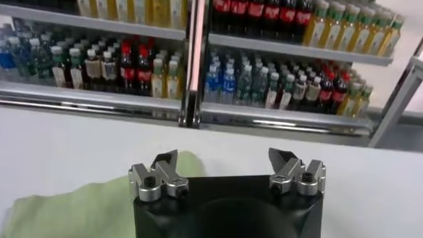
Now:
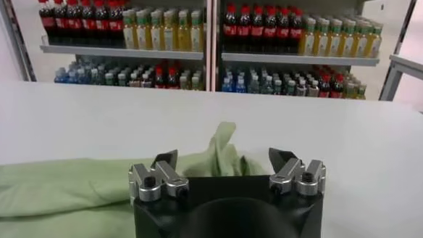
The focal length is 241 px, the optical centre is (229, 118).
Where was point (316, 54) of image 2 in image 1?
[323, 47]
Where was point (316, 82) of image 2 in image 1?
[319, 79]
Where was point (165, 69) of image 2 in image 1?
[135, 46]
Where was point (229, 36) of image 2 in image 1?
[221, 13]
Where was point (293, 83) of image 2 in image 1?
[292, 79]
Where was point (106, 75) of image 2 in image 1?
[53, 49]
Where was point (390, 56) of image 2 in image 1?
[412, 60]
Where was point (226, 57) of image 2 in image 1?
[214, 40]
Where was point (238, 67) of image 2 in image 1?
[227, 52]
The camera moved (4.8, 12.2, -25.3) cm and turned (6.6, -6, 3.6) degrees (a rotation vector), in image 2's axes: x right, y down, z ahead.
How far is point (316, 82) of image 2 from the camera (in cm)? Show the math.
Same point in image 1: (319, 79)
Lens distortion: small
With the camera's turn undone = (319, 79) rotated by (-6.6, 6, -3.6) degrees = (346, 99)
Disparity in x = 346 - 316 = 30 px
Pixels from centre = 346 - 229 = 117 px
Depth = (focal length * move right - pixels from centre * move ahead) / disparity = (241 * 4.8 - 117 * (-25.3)) / 30 = (1156.8 - (-2960.1)) / 30 = 4116.9 / 30 = 137.2 cm
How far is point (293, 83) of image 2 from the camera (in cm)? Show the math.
Same point in image 1: (292, 79)
Lens distortion: small
With the camera's turn undone = (292, 79) rotated by (-6.6, 6, -3.6) degrees = (317, 102)
Disparity in x = 317 - 293 = 24 px
Pixels from centre = 317 - 229 = 88 px
Depth = (focal length * move right - pixels from centre * move ahead) / disparity = (241 * 4.8 - 88 * (-25.3)) / 24 = (1156.8 - (-2226.4)) / 24 = 3383.2 / 24 = 141.0 cm
